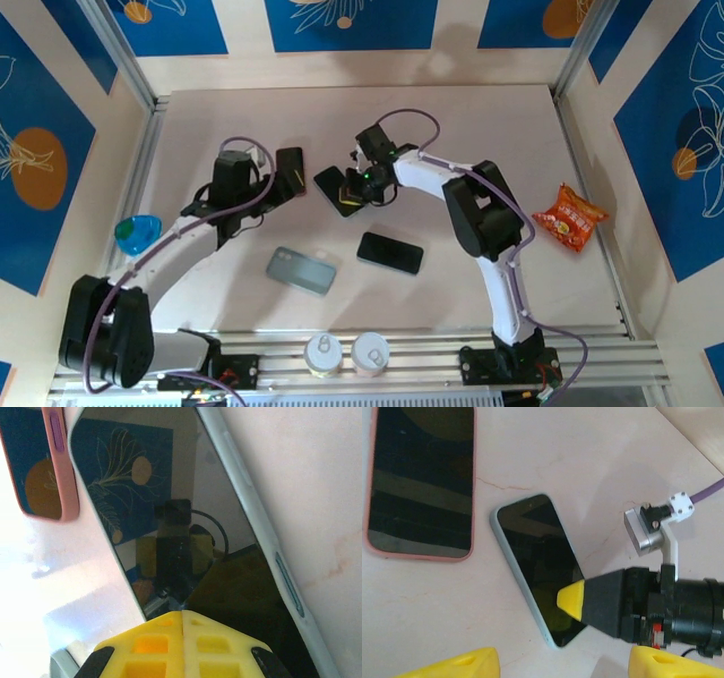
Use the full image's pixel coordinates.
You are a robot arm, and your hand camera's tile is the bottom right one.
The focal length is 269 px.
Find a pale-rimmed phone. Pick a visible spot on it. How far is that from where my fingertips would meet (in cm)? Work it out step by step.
Where the fingertips would meet: at (563, 660), depth ≈ 9.4 cm
Pale-rimmed phone: at (535, 560), depth ≈ 25.7 cm
Ahead = object depth - fingertip depth = 25.7 - 9.4 = 16.3 cm
Right of the fingertips ≈ -2.4 cm
Down from the fingertips ≈ -3.5 cm
Distance = √(ahead² + right² + down²) = √(16.3² + (-2.4)² + (-3.5)²) = 16.8 cm
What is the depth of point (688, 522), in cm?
52.0
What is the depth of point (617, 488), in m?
0.382
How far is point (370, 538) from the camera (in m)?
0.173
